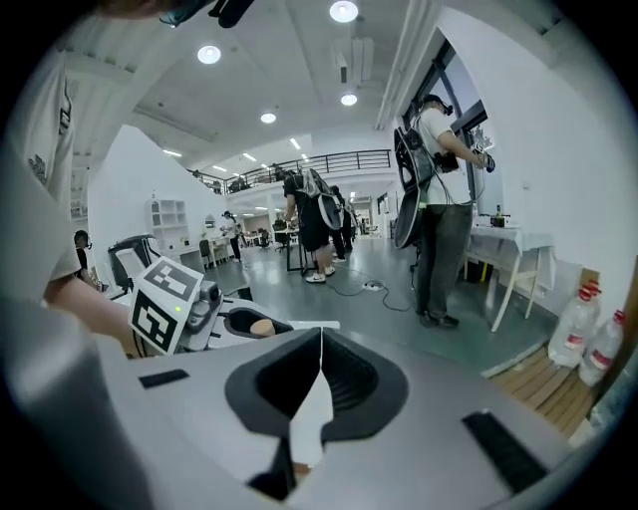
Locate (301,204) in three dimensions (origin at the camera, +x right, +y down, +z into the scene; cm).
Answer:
(-25.6, -63.6, 184.3)

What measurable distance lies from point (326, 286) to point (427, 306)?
4.191 feet

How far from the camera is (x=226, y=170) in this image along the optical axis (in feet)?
21.617

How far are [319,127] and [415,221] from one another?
21.830 feet

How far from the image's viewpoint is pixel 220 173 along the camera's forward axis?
6.659 m

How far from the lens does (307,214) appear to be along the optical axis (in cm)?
187.3

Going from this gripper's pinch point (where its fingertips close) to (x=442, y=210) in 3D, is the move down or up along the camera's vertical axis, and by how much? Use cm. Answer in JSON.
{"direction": "up", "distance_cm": 33.6}

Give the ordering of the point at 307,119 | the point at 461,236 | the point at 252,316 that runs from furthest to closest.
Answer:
the point at 307,119
the point at 461,236
the point at 252,316

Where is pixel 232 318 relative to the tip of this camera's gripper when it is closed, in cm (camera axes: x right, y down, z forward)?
(-12.2, 3.9, 8.4)

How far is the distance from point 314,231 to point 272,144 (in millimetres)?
6478

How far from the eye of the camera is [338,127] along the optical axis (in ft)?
16.658

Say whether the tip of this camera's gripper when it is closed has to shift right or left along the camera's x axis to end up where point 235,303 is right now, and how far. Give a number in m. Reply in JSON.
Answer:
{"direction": "left", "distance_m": 0.128}

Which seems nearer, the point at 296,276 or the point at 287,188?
the point at 287,188

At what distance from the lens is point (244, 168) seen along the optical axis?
6558mm

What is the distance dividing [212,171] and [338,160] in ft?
22.221

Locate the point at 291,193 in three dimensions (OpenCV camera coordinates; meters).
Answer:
(-0.383, -0.777, 1.815)

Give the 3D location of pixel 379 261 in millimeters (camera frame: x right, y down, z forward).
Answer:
(1169, 135, 2949)

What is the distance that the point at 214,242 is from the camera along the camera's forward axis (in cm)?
389.5

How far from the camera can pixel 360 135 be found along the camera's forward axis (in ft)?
17.115

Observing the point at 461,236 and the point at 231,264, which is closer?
the point at 461,236

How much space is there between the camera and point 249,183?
20.886 ft

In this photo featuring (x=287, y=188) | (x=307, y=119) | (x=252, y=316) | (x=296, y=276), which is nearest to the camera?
(x=252, y=316)

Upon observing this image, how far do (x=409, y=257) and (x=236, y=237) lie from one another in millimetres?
4581

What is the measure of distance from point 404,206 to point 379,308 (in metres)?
0.971

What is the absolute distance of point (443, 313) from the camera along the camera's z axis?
920 mm

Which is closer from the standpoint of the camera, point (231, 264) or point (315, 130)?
point (231, 264)

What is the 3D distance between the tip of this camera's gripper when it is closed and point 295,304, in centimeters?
165.3
